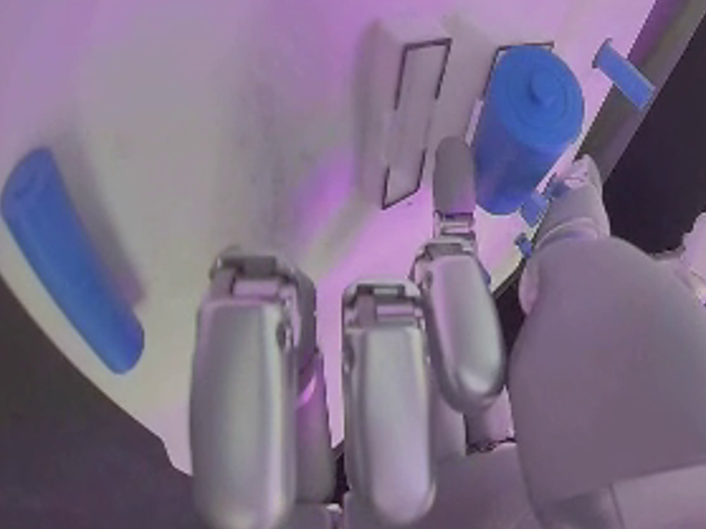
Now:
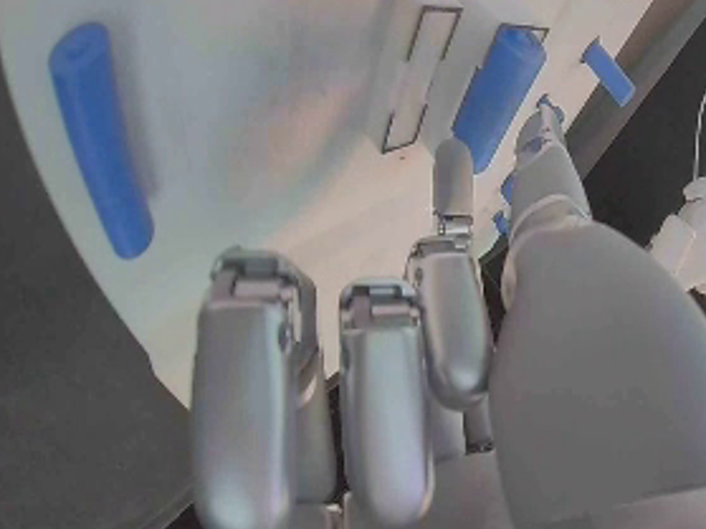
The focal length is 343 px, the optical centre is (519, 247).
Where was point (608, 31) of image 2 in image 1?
[618, 31]
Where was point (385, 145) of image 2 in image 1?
[385, 200]
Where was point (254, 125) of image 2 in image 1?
[236, 208]
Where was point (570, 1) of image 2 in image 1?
[575, 6]
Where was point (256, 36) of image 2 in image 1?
[220, 117]
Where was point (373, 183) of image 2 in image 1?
[381, 237]
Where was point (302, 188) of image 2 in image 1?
[303, 258]
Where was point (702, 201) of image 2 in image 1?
out of view
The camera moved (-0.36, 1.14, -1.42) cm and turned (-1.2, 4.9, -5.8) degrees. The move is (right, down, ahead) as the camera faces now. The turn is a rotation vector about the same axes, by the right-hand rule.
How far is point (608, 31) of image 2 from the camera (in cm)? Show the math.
Match in image 1: (618, 31)
Lens distortion: too large to triangulate
Depth by eye ≈ 25.0 cm
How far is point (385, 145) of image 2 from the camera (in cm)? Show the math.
Match in image 1: (385, 200)
Lens distortion: too large to triangulate
Depth by eye ≈ 12.9 cm
